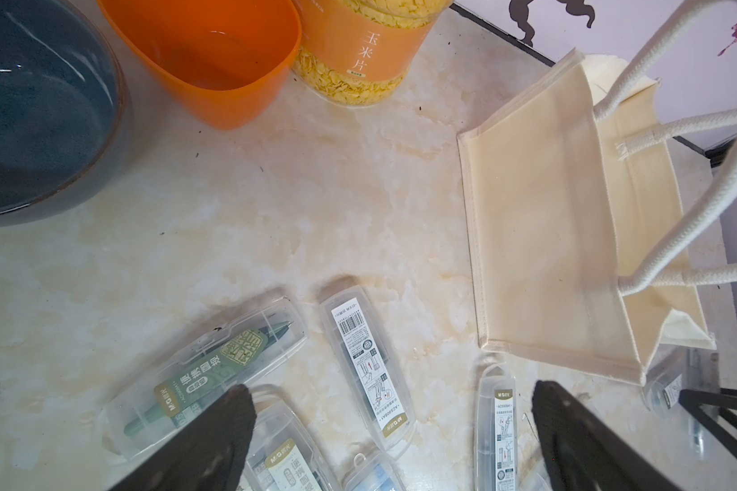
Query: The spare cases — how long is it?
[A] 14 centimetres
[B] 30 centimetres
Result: [A]
